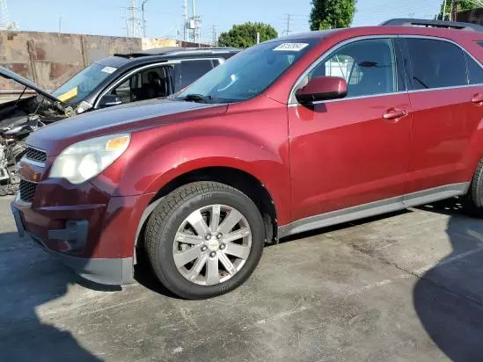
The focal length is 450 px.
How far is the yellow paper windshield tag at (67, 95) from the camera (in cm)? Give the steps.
Endpoints: (58, 98), (77, 88)
True size ≈ 30.0 cm
Size in pixels = √((77 − 58)² + (98 − 88)²) = 21 px
Distance from the camera = focal length × true size ÷ size in pixels = 450 × 30.0 ÷ 21 = 642.9 cm
